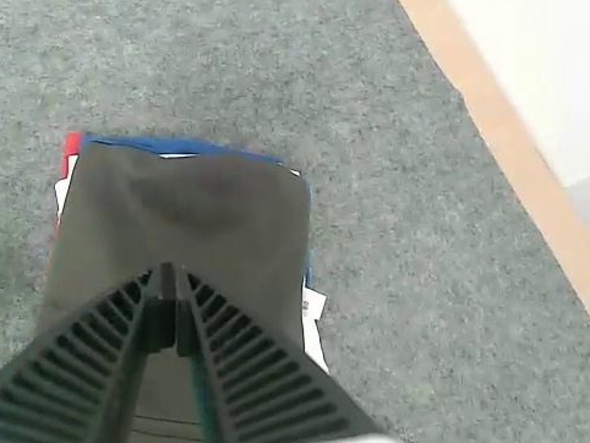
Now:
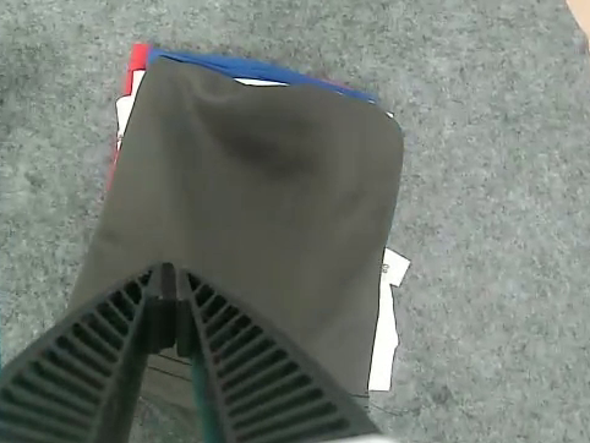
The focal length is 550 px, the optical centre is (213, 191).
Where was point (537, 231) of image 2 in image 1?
[447, 264]
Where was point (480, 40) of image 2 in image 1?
[372, 106]
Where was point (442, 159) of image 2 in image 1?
[354, 209]
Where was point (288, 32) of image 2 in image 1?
[206, 112]
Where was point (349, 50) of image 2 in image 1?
[261, 123]
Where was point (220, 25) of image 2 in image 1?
[145, 111]
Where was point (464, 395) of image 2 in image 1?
[404, 423]
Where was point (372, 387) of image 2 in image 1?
hidden
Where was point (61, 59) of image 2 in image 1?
[3, 153]
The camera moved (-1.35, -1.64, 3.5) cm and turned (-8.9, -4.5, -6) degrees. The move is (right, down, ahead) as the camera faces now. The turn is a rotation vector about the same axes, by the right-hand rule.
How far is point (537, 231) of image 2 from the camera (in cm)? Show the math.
In image 1: (447, 264)
Lens distortion: small
With the camera's turn undone = (447, 264) rotated by (8.9, 4.5, 6) degrees = (492, 206)
Shift in x = 492 - 537 = -45 px
Pixels from centre = 492 - 213 = 279 px
Depth = (focal length · move right - pixels from centre · move ahead) / shift = (550 · (-1.35) - 279 · 3.5) / (-45) = (-742.5 - 976.5) / (-45) = -1719 / (-45) = 38.2 cm
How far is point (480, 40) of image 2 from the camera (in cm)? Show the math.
In image 1: (372, 106)
Lens distortion: small
With the camera's turn undone = (372, 106) rotated by (8.9, 4.5, 6) degrees = (440, 33)
Shift in x = 440 - 480 = -40 px
Pixels from centre = 440 - 213 = 227 px
Depth = (focal length · move right - pixels from centre · move ahead) / shift = (550 · (-1.35) - 227 · 3.5) / (-40) = (-742.5 - 794.5) / (-40) = -1537 / (-40) = 38.4 cm
